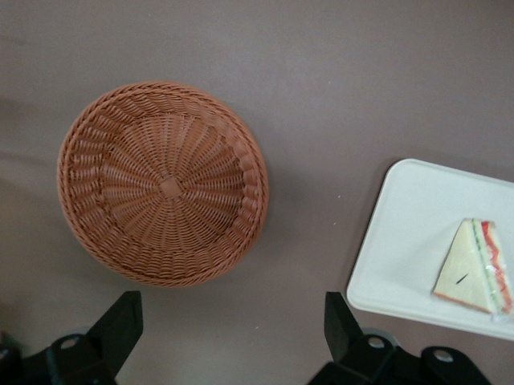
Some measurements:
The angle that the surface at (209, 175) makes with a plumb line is 87 deg.
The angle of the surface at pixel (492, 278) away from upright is 46 deg.
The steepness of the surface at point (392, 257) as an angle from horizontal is 1 deg.
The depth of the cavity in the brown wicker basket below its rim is 4.5 centimeters.
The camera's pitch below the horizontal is 76 deg.
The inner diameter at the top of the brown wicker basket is 27.2 centimeters.
